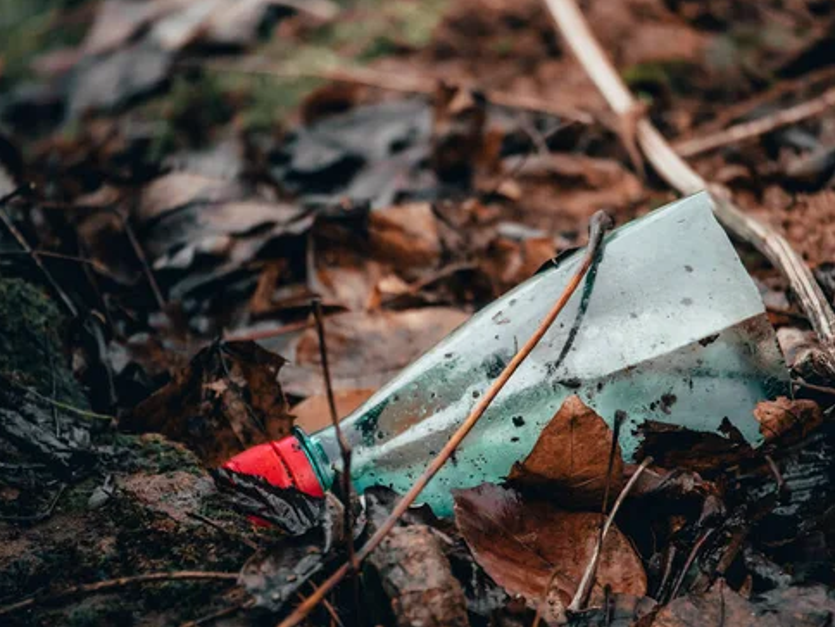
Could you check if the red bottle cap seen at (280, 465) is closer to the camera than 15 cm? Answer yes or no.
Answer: No
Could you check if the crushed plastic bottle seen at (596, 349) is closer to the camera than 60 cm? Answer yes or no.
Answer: Yes
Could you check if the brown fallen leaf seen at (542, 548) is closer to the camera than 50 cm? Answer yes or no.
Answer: Yes
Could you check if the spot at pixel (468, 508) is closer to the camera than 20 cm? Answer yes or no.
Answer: No
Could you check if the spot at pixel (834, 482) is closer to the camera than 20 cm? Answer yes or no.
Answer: No
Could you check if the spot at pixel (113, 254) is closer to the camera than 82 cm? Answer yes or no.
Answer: Yes
